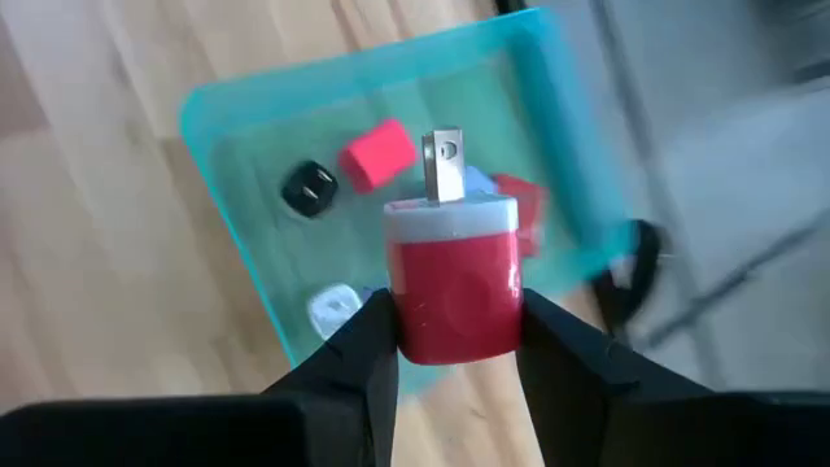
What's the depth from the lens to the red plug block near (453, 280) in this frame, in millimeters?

88 millimeters

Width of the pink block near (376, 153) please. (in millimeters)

32 millimeters

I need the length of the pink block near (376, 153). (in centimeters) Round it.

5 centimeters

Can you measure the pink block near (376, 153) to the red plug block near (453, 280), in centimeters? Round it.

19 centimeters

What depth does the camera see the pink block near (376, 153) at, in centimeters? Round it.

26 centimeters

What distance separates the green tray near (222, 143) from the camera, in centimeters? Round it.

25 centimeters

